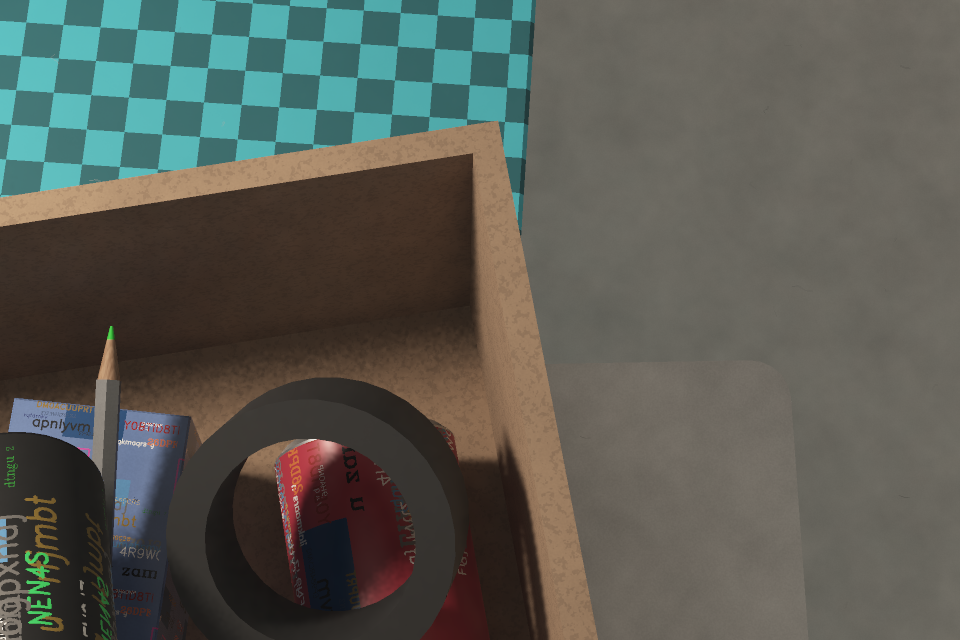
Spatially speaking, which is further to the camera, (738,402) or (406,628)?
(738,402)

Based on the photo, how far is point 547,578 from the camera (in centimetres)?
77.1

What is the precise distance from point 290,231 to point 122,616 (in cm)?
15.9

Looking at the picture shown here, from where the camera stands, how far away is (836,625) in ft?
5.026

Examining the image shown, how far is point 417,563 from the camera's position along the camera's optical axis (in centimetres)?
77.9

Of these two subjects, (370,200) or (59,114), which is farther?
(59,114)

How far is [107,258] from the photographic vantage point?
0.834 metres

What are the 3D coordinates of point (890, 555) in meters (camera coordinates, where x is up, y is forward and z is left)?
(-0.166, 1.549, -0.289)

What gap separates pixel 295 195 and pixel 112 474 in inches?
4.95

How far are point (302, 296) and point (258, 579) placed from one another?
133mm

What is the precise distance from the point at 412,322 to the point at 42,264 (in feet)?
0.612

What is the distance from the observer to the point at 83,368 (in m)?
0.945

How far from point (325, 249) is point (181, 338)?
102mm

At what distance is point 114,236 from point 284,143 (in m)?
0.183

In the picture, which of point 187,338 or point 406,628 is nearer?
point 406,628

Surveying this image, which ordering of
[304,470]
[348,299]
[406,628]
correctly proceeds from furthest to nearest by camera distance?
[348,299], [304,470], [406,628]

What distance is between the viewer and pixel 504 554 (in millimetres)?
921

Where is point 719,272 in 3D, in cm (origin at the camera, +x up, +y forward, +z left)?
(3.5, 161.6, -17.6)

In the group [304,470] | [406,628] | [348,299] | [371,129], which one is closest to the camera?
[406,628]

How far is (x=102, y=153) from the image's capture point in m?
0.982

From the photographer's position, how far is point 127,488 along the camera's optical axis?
2.785 feet

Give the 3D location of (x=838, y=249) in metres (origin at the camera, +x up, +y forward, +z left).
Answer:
(0.052, 1.623, -0.265)

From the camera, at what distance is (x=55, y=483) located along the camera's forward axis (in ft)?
2.504
